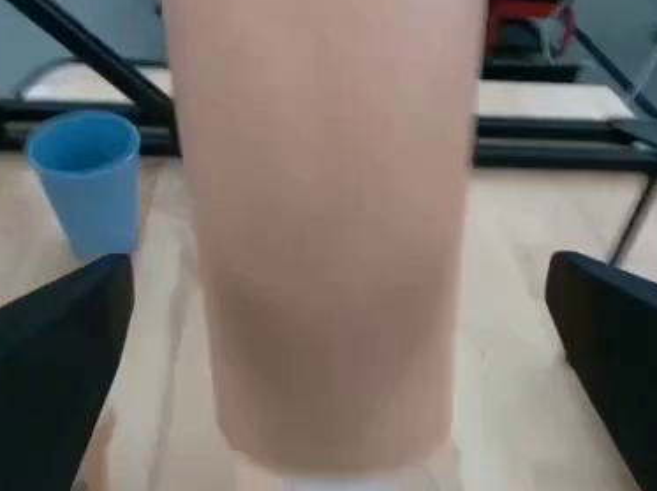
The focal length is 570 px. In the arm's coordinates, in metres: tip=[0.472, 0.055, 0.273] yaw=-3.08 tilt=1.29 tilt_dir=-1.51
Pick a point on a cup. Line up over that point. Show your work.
Cup: at (317, 124)
Spot straight below the gripper: (338, 284)
Error right in the image ≈ -0.005 m
Error up in the image ≈ 0.011 m
Image right, in the arm's axes = (cos(yaw), sin(yaw)) = (cos(-3.08), sin(-3.08)) = (-0.998, -0.062)
Image up, in the arm's axes = (-sin(yaw), cos(yaw)) = (0.062, -0.998)
Move = error right × image right + error up × image up = -0.005 × (-0.998, -0.062) + 0.011 × (0.062, -0.998) = (0.006, -0.011) m
Goal = tip + move = (0.472, 0.055) + (0.006, -0.011) = (0.478, 0.044) m
Length of the move = √(0.006² + (-0.011)²) = 0.013 m
Lined up before moving (within 0.02 m)? 0.013 < 0.02, so yes
